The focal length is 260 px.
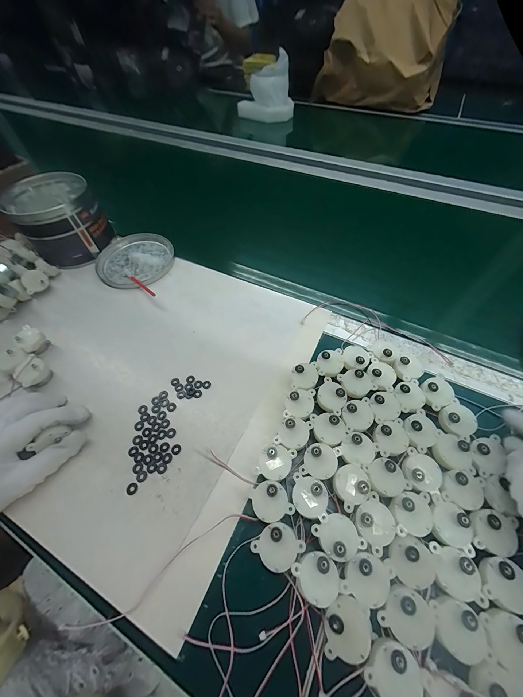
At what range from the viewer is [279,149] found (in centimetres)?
69.5

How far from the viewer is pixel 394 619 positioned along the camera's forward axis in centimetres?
20.6

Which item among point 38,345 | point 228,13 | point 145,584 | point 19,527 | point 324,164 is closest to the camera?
point 145,584

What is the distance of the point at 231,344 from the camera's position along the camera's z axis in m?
0.366

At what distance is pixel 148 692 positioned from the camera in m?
0.295

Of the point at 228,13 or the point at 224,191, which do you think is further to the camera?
the point at 228,13

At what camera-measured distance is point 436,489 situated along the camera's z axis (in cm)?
24.5

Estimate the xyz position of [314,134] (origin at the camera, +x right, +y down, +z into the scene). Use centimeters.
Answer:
(19.1, -77.6, 88.5)

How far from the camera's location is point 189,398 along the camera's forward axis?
326 mm

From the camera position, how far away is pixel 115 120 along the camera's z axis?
798 millimetres

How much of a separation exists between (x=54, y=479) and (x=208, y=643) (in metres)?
0.205

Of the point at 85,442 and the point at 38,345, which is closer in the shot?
the point at 85,442

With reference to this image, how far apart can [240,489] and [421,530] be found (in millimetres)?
163

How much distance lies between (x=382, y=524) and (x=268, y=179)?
930 millimetres

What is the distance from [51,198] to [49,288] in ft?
0.520

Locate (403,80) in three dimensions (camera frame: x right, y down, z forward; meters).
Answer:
(0.430, -0.817, 0.726)

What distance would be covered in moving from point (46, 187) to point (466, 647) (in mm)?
733

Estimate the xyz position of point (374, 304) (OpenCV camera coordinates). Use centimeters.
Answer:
(43.1, -17.6, 97.6)

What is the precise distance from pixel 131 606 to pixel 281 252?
999 millimetres

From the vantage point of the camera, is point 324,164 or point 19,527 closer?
point 19,527

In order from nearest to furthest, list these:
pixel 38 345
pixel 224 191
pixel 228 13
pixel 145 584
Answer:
pixel 145 584, pixel 38 345, pixel 224 191, pixel 228 13

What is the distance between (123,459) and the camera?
0.291 meters

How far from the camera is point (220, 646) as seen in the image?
0.713 ft
